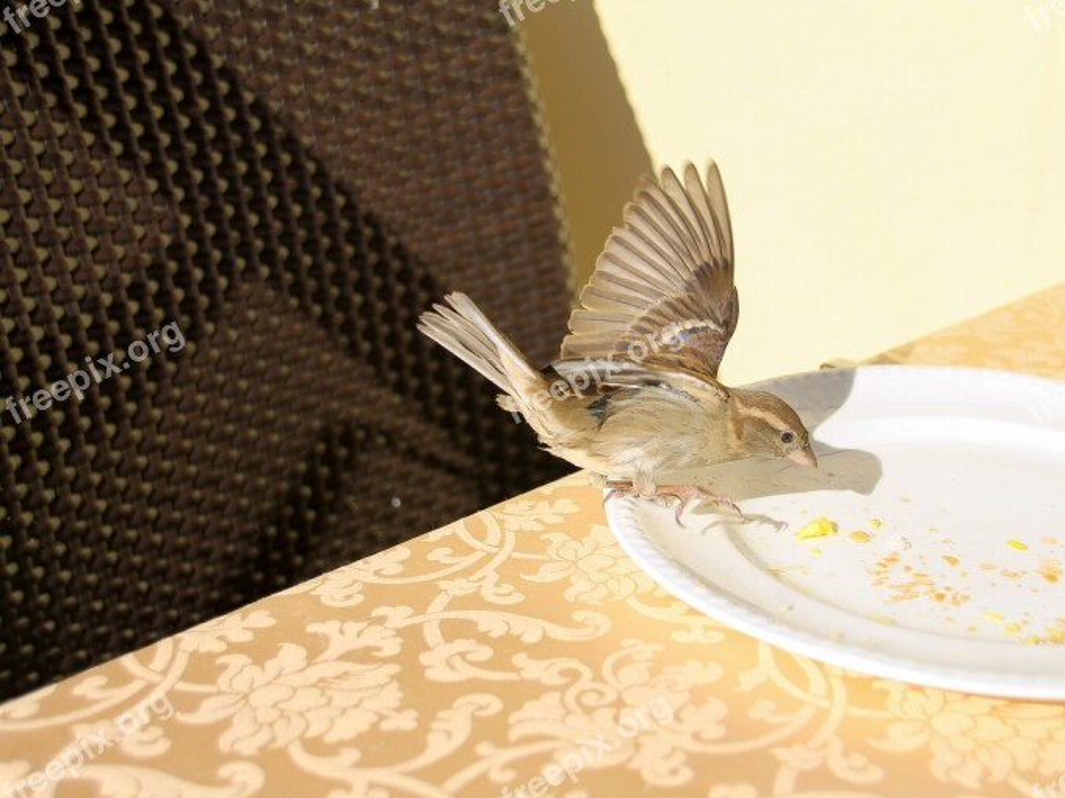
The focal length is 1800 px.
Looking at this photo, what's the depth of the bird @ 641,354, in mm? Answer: 627 mm
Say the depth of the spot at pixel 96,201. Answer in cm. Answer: 78.2 cm
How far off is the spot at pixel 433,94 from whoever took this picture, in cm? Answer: 85.6 cm
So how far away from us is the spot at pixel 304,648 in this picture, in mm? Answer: 534 mm
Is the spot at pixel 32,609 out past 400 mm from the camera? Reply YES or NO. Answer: YES
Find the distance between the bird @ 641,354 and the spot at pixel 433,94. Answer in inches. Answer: 11.1 in
